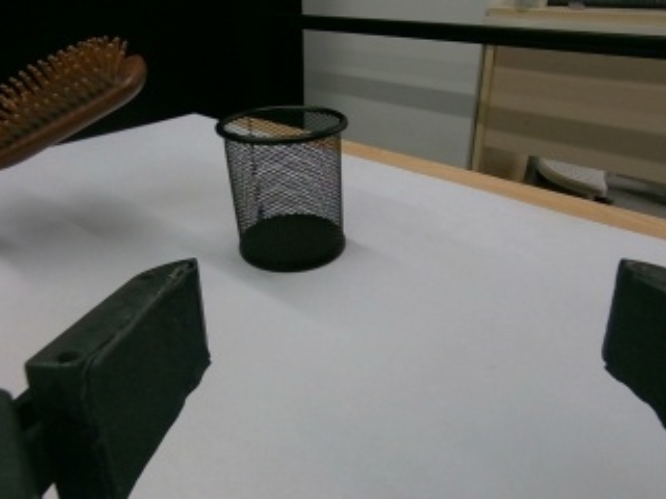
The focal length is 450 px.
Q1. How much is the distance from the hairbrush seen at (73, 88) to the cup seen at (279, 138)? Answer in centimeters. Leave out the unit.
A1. 16.0

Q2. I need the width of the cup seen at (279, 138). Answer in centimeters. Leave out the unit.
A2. 7.4

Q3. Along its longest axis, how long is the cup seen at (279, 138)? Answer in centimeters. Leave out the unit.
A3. 12.6

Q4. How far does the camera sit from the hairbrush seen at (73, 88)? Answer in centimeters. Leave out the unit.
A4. 31.1

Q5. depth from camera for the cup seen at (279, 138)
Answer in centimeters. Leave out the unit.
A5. 27.6

